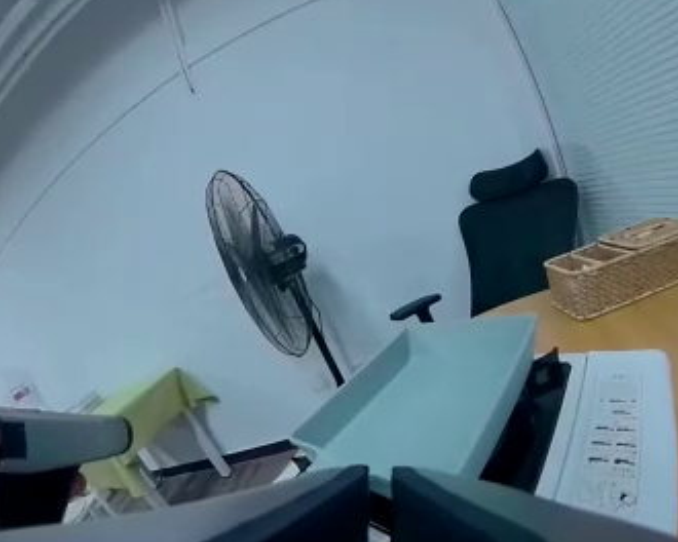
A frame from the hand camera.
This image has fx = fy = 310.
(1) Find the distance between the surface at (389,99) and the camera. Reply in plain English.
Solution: From where the picture was taken, the surface at (389,99) is about 1248 millimetres away.
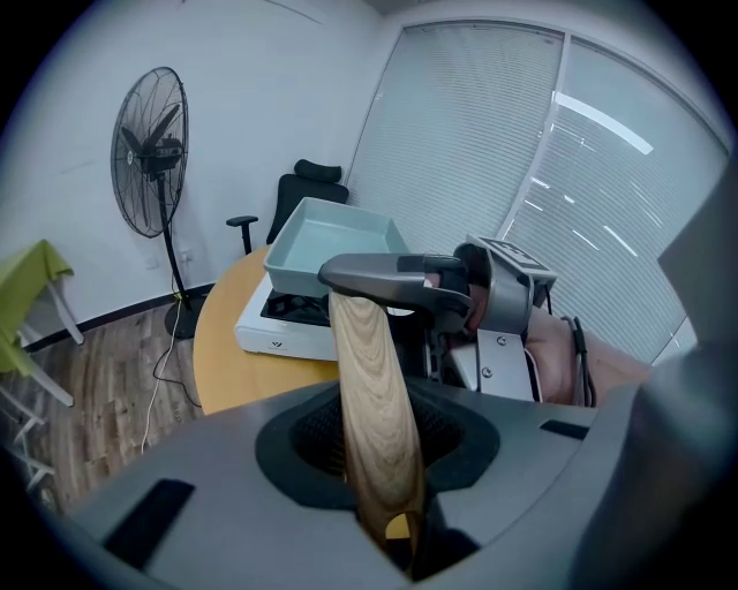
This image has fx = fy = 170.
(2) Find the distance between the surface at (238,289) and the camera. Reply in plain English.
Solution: From where the picture was taken, the surface at (238,289) is about 344 millimetres away.
